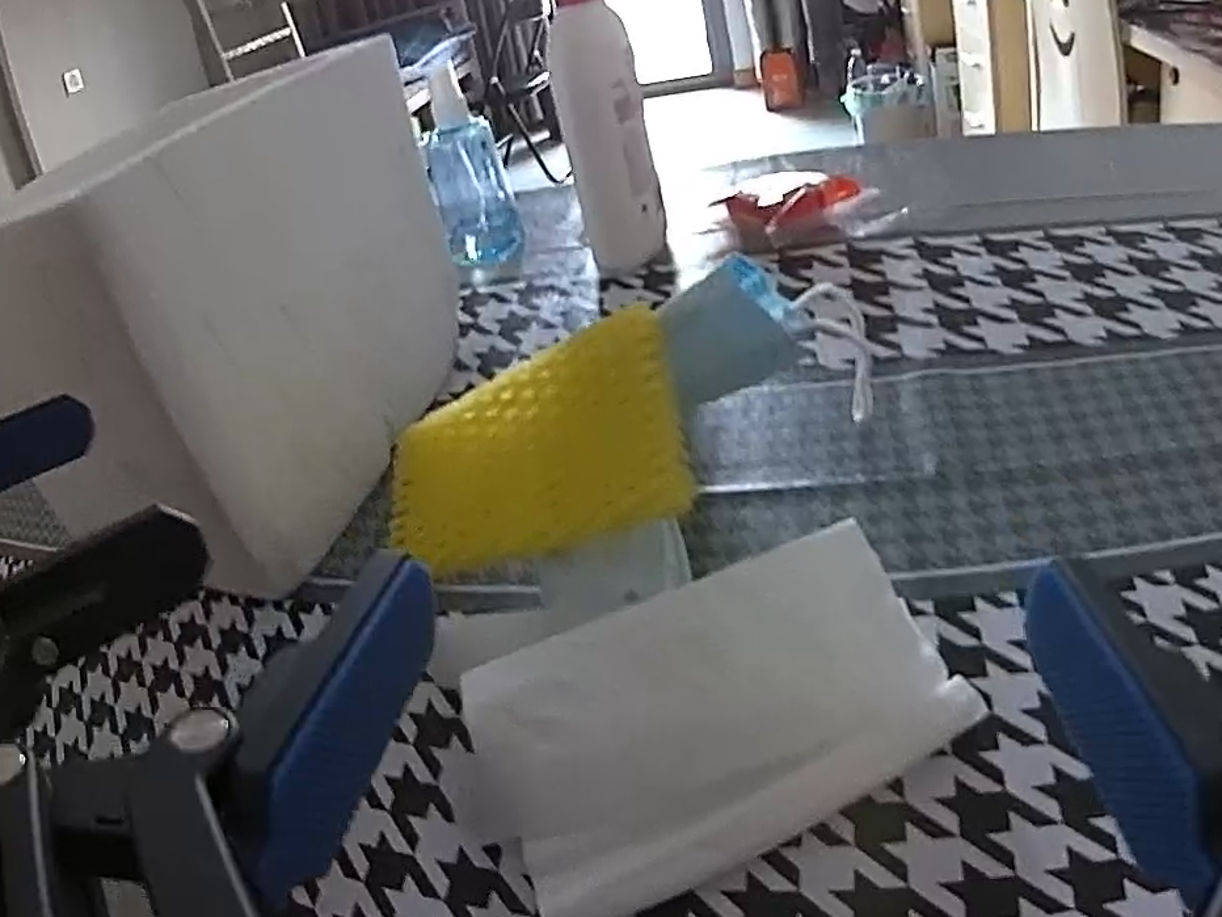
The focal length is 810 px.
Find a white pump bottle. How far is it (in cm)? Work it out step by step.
Pixel: (603, 131)
Edges: (556, 110), (641, 93)
Apparent size = √((641 - 556)² + (110 - 93)²) = 87 px
True size ≈ 4.5 cm
Depth = focal length · true size / apparent size = 810 · 4.5 / 87 = 41.9 cm
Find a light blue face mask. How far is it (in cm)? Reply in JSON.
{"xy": [734, 319], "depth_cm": 24.3}
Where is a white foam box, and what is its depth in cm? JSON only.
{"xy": [230, 302], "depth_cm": 22.3}
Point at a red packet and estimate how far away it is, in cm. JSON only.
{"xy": [795, 209], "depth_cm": 41.9}
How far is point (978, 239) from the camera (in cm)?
40.7
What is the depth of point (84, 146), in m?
2.088
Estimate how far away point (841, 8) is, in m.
3.052
